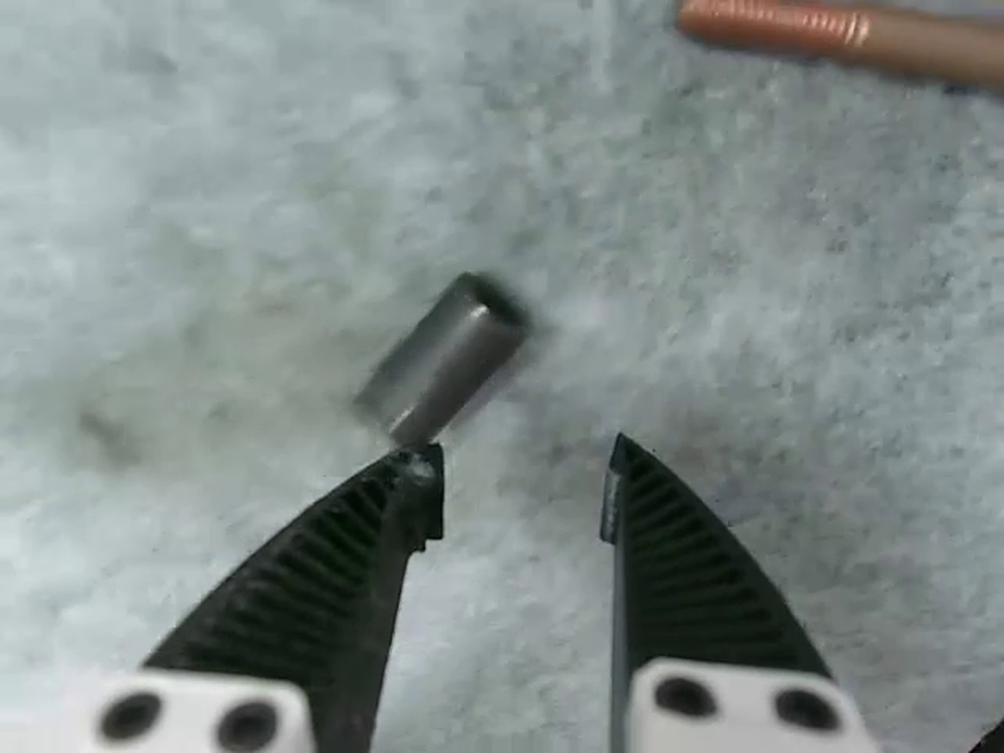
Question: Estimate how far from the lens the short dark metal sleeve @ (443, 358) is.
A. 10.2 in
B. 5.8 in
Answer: B. 5.8 in

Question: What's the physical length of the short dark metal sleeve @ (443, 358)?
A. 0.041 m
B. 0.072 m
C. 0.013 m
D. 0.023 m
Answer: A. 0.041 m

